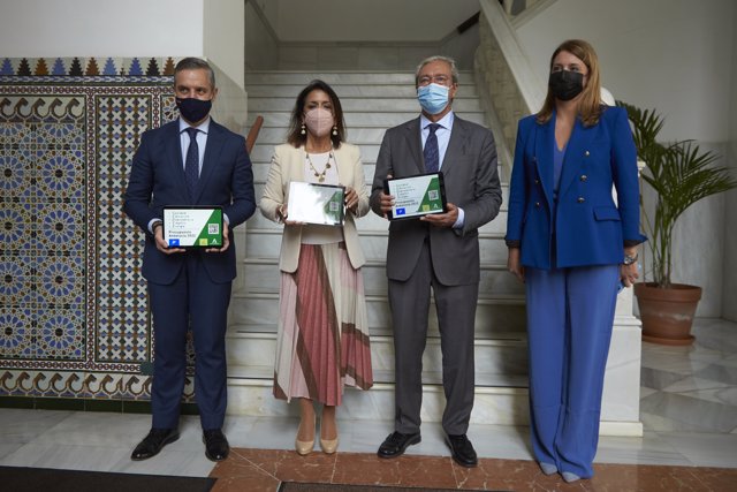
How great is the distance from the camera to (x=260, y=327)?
3.65 m

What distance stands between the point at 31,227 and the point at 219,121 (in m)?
1.22

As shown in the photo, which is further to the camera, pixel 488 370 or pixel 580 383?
pixel 488 370

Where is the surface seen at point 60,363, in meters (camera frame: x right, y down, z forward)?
(-1.76, 0.67, 3.32)

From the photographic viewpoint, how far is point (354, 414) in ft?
10.6

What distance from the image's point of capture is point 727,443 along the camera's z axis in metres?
3.04

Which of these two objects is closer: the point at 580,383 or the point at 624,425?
the point at 580,383

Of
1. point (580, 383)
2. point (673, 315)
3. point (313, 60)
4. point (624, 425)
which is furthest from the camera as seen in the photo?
point (313, 60)

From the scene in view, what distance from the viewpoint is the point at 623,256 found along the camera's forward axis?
2.50 meters

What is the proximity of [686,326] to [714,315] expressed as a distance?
4.53ft

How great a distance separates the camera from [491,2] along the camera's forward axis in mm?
6195

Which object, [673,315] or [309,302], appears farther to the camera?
[673,315]

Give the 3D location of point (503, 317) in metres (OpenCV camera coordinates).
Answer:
(0.84, 0.44, 3.59)

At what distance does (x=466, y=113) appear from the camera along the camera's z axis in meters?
5.52

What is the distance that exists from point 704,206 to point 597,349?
13.9 ft

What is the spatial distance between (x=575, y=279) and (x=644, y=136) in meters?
3.04

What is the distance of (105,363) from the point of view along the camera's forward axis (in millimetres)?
3289

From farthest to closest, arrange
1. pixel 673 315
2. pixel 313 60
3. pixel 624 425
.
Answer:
pixel 313 60 → pixel 673 315 → pixel 624 425

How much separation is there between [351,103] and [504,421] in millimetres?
3766

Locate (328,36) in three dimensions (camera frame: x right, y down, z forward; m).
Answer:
(-0.61, -3.22, 8.93)

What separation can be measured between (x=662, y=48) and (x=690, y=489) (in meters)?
4.80

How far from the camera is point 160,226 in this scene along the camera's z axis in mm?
2592

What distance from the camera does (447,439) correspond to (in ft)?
9.66
